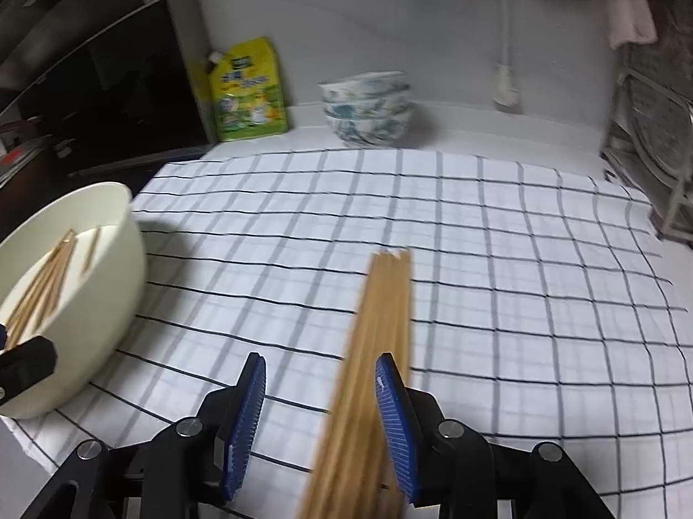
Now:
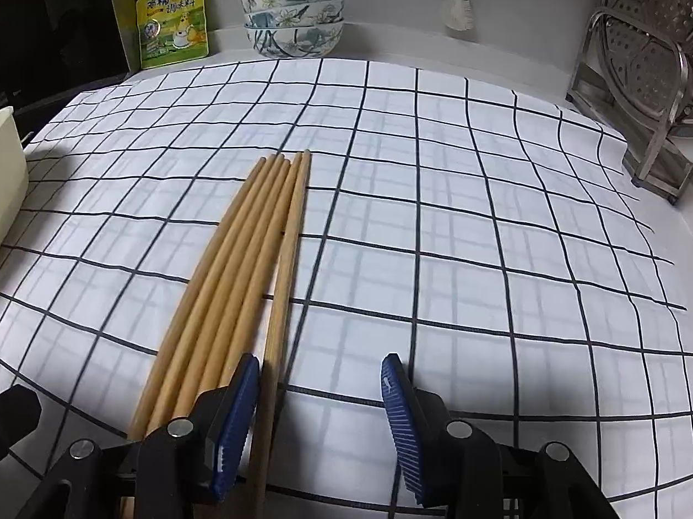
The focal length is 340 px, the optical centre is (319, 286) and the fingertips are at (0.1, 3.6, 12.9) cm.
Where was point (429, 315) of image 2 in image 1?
[505, 374]
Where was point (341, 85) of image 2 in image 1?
[419, 175]
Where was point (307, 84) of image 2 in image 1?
[390, 175]
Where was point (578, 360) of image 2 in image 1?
[603, 398]
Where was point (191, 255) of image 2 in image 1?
[337, 337]
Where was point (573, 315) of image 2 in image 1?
[601, 365]
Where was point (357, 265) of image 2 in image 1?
[456, 342]
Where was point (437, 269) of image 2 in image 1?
[509, 341]
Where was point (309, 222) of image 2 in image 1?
[417, 310]
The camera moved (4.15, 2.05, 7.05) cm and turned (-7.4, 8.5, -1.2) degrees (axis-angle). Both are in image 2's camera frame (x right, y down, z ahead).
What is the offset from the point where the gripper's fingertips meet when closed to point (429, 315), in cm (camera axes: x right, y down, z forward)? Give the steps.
In image 1: (505, 374)
Lens distortion: too large to triangulate
Depth ~ 14.0 cm
Right of the camera ~ 4.7 cm
Down from the camera ~ 1.2 cm
Offset = (right, down, depth) - fingertips = (4.7, 1.2, 14.0) - (0.1, 3.6, 12.9) = (4.6, -2.4, 1.1) cm
Would the fingertips close on that exact spot? no
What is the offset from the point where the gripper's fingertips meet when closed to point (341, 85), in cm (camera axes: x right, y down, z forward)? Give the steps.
In image 1: (419, 175)
Lens distortion: too large to triangulate
Depth ~ 27.3 cm
Right of the camera ~ 2.0 cm
Down from the camera ~ -18.7 cm
Offset = (right, down, depth) - fingertips = (2.0, -18.7, 27.3) - (0.1, 3.6, 12.9) = (1.9, -22.3, 14.4) cm
Would the fingertips close on that exact spot? no
